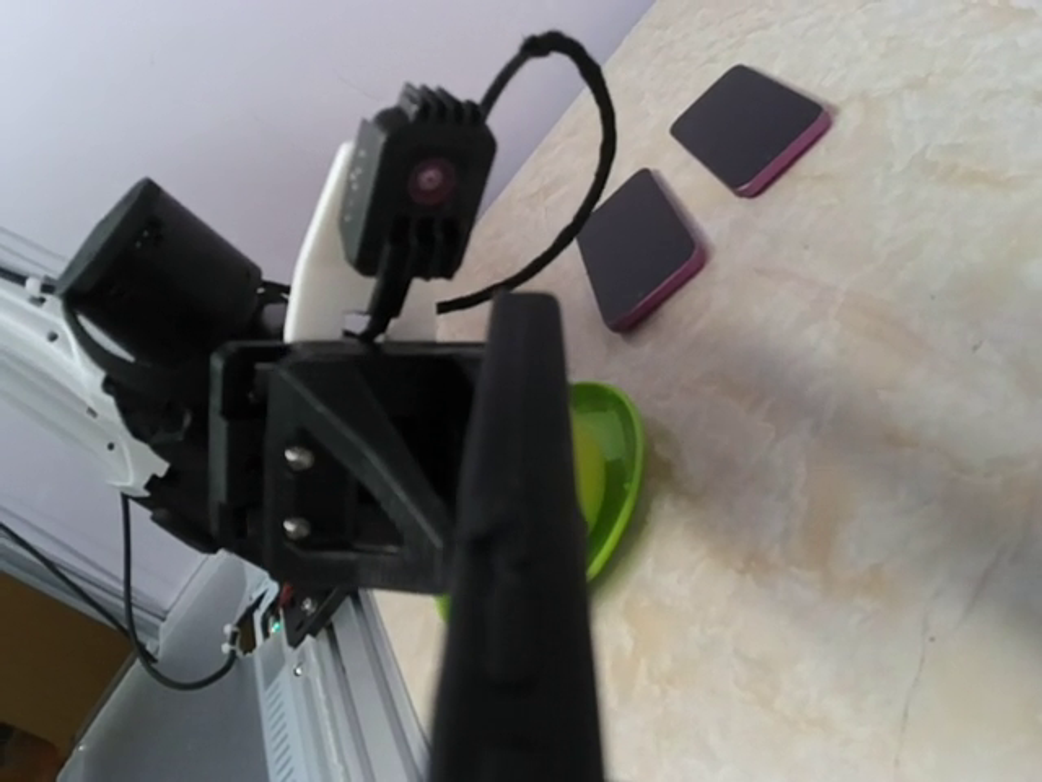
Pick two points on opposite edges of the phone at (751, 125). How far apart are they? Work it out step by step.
Real span ≈ 7.0 cm
Endpoints: (708, 169), (789, 88)
Span in the image = sqrt((789 - 708)^2 + (169 - 88)^2) = 115 px
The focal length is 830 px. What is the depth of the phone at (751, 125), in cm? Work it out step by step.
Distance from the camera = focal length * real span / span in the image = 830 * 7.0 / 115 = 50.5 cm
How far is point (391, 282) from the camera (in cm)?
23.6
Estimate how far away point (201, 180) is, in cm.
73.4
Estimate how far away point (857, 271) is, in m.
0.360
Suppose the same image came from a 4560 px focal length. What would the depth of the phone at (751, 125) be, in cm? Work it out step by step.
Distance from the camera = focal length * real span / span in the image = 4560 * 7.0 / 115 = 277.6 cm
